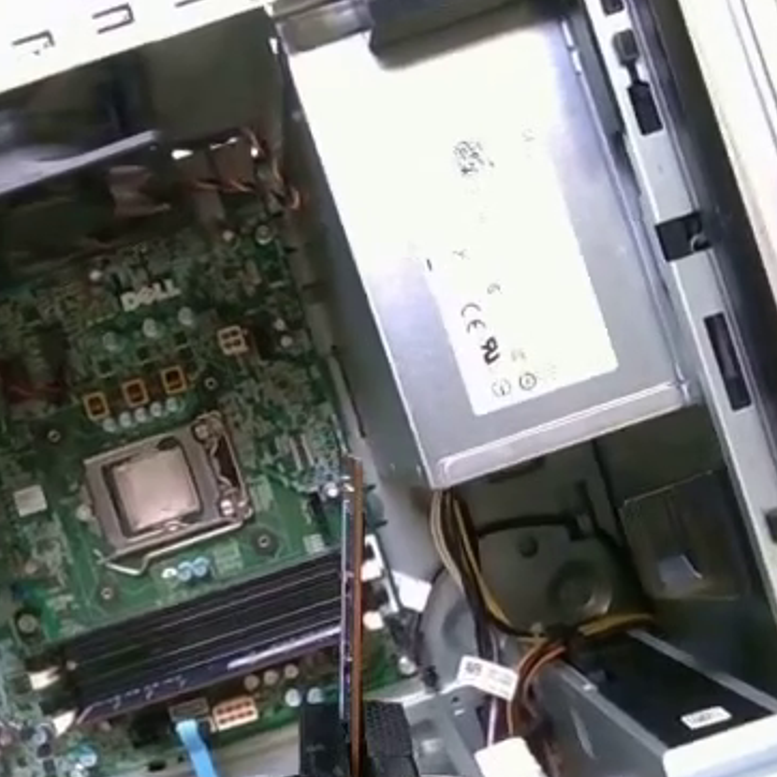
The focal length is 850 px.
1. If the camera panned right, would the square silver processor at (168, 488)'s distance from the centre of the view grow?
yes
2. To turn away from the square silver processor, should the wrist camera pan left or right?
right
